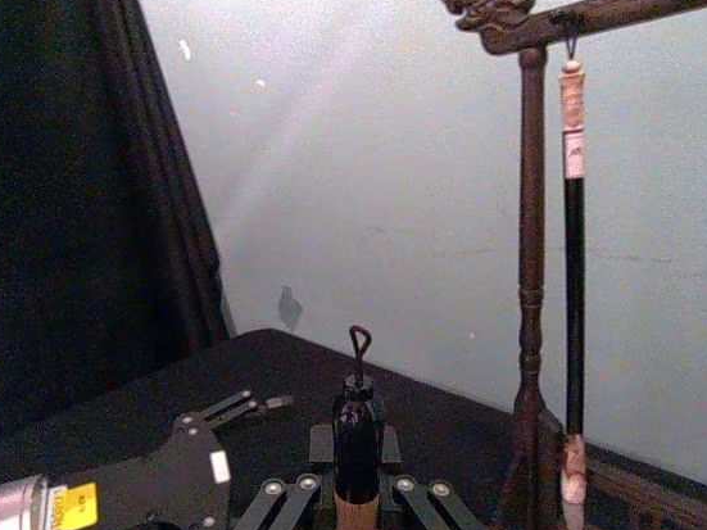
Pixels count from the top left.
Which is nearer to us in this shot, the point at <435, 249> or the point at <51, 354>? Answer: The point at <435, 249>
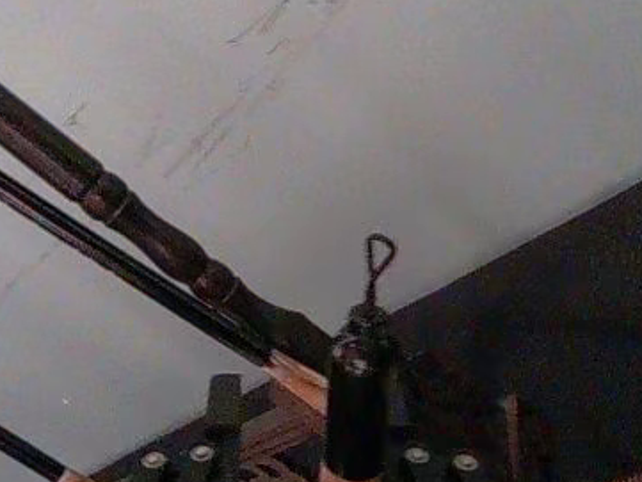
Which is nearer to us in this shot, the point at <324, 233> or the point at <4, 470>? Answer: The point at <324, 233>
